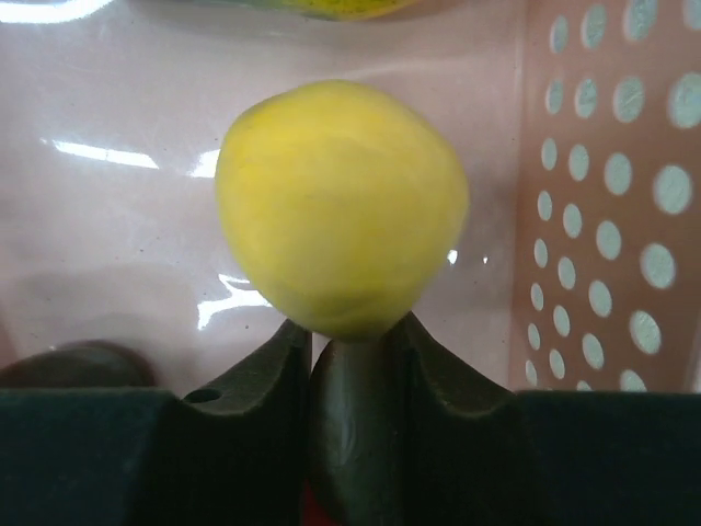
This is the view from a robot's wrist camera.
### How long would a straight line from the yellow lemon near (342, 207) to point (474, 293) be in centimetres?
roughly 8.1 centimeters

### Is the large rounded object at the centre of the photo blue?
No, it is yellow.

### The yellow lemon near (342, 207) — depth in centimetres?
roughly 9.1 centimeters

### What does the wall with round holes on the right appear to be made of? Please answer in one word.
Plastic

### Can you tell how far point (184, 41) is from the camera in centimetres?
roughly 12.3 centimeters

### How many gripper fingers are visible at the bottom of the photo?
There are two gripper fingers visible.

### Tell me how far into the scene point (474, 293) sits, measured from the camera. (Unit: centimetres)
roughly 15.5 centimeters

